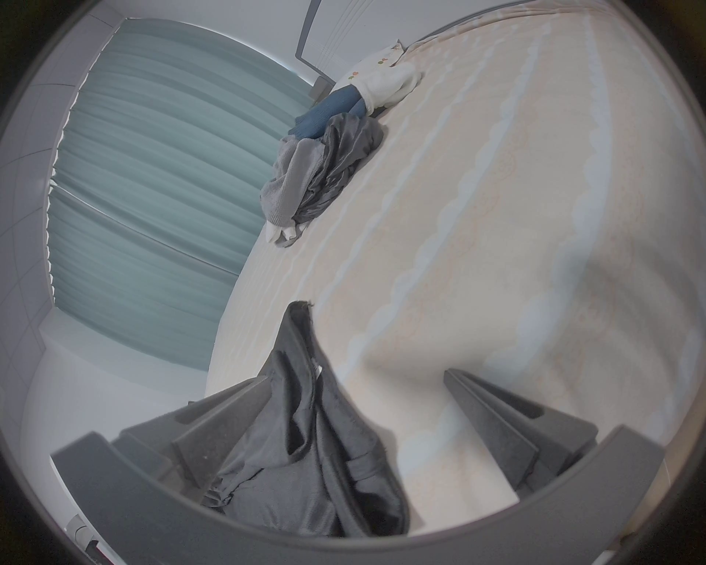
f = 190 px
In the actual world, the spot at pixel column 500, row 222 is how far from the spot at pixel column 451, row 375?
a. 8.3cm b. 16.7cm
a
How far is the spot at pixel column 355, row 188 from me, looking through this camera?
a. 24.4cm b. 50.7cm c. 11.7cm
a
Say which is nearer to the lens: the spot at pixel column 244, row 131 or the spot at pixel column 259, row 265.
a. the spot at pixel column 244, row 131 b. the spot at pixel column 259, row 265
b
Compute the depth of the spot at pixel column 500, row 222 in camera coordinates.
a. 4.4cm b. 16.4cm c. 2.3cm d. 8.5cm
d
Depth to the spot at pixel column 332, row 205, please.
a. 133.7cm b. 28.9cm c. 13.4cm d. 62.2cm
b
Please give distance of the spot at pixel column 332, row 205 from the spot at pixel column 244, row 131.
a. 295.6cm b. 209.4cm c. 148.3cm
c
